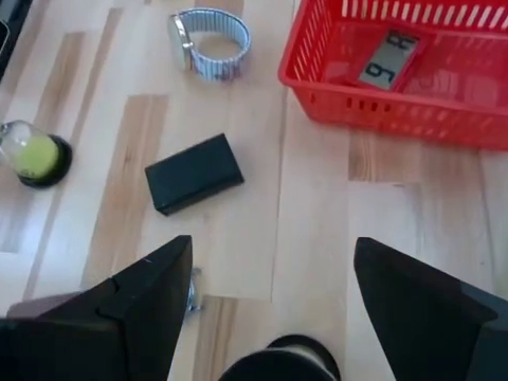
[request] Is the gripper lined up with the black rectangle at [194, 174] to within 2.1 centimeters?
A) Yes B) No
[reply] B
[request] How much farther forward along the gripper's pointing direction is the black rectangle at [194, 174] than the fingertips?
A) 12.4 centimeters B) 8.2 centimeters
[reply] A
